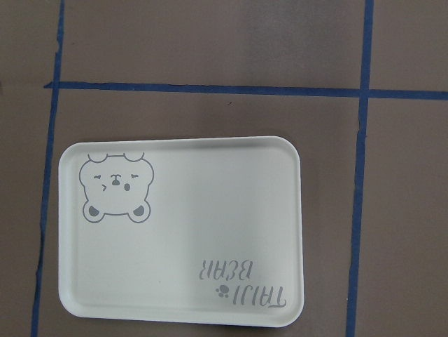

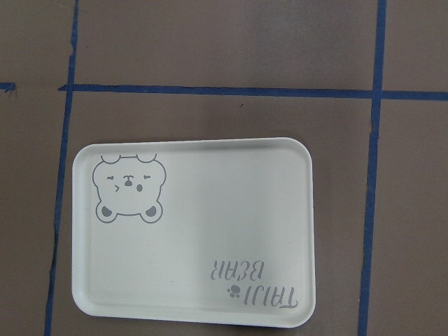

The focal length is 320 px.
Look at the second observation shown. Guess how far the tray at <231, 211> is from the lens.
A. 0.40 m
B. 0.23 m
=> A.
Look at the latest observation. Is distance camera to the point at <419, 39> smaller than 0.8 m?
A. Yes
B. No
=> A.
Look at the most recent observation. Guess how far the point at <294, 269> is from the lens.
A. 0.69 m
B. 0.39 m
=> B.
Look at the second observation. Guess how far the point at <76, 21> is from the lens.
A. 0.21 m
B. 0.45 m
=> B.
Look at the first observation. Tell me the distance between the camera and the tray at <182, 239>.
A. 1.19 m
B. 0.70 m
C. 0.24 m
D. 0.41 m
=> D.
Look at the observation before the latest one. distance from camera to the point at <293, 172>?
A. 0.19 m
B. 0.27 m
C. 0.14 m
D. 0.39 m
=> D.
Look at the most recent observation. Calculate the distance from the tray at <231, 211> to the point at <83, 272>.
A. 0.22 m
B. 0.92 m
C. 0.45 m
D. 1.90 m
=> A.
